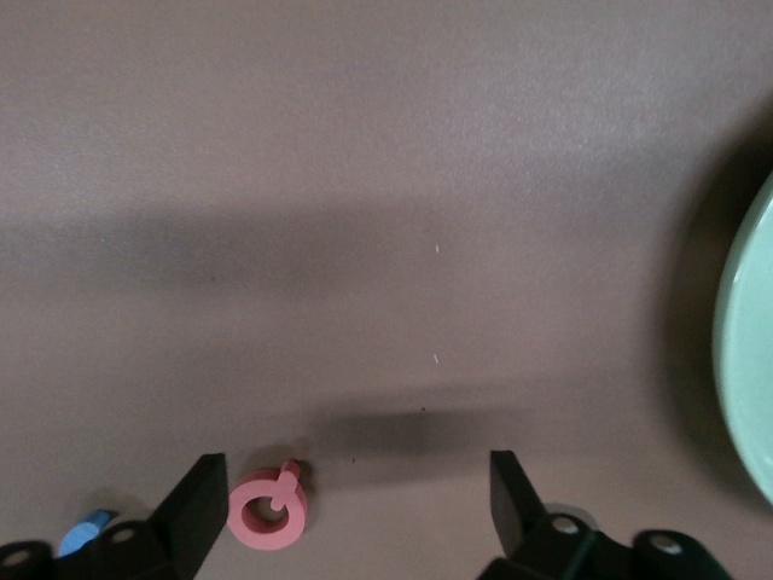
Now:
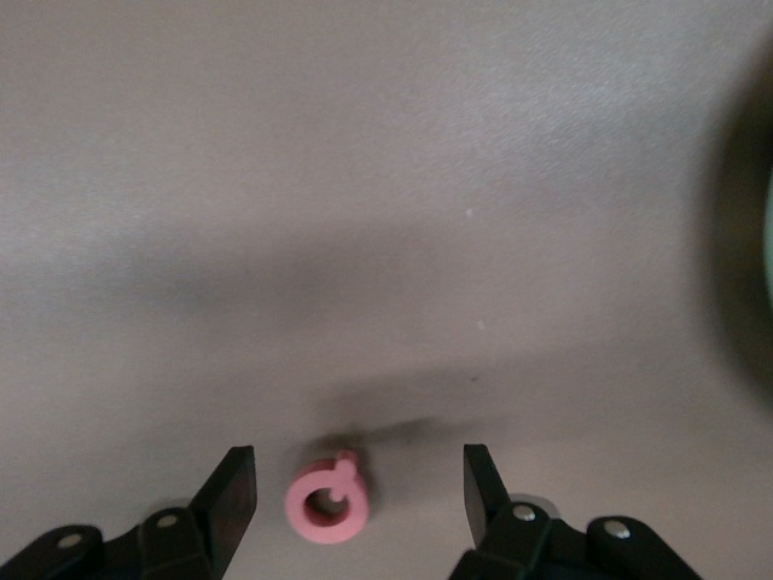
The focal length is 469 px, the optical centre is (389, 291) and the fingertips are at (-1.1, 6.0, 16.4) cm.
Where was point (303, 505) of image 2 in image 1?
[243, 510]
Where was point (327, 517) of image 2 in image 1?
[265, 524]
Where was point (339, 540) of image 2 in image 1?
[274, 548]
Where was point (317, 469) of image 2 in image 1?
[260, 477]
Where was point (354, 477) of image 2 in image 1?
[296, 490]
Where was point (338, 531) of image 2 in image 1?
[274, 538]
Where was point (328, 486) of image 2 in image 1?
[269, 495]
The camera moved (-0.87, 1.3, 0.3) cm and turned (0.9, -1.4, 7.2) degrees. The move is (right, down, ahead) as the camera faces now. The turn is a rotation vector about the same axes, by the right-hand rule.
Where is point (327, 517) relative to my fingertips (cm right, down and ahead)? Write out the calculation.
In image 1: (265, 524)
Lens distortion: small
Without the rotation = (265, 524) rotated by (-0.9, 1.4, -7.2) degrees = (307, 545)
Parallax in y = 545 − 517 = 28 px
Pixels from centre = 545 − 291 = 254 px
Depth = (focal length × move down − pixels from centre × move ahead) ÷ parallax = (469 × 1.3 − 254 × 0.3) ÷ 28 = (609.7 − 76.2) ÷ 28 = 533.5 ÷ 28 = 19.1 cm
Right of the camera = (x − centre x) × depth ÷ focal length = (327 − 389) × 19.1 ÷ 469 = -2.5 cm
Down from the camera = (y − centre y) × depth ÷ focal length = (517 − 291) × 19.1 ÷ 469 = 9.2 cm
From the fingertips = (right, down, depth) − fingertips = (-2.5, 9.2, 19.1) − (-1.1, 6.0, 16.4) = (-1.4, 3.2, 2.7) cm
Between the fingers? no
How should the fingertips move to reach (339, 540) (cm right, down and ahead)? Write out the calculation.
In image 1: (274, 548)
Lens distortion: small
Without the rotation = (274, 548) rotated by (-0.9, 1.4, -7.2) degrees = (319, 568)
Parallax in y = 568 − 540 = 28 px
Pixels from centre = 568 − 291 = 277 px
Depth = (focal length × move down − pixels from centre × move ahead) ÷ parallax = (469 × 1.3 − 277 × 0.3) ÷ 28 = (609.7 − 83.1) ÷ 28 = 526.6 ÷ 28 = 18.8 cm
Right of the camera = (x − centre x) × depth ÷ focal length = (339 − 389) × 18.8 ÷ 469 = -2.0 cm
Down from the camera = (y − centre y) × depth ÷ focal length = (540 − 291) × 18.8 ÷ 469 = 10.0 cm
From the fingertips = (right, down, depth) − fingertips = (-2.0, 10.0, 18.8) − (-1.1, 6.0, 16.4) = (-0.9, 4.0, 2.4) cm
Between the fingers? no
